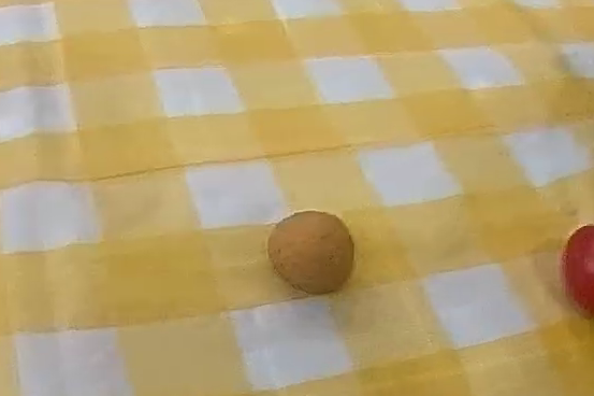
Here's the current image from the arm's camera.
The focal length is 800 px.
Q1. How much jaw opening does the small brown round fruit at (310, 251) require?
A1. 1.0 inches

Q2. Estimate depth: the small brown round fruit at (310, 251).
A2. 9.3 inches

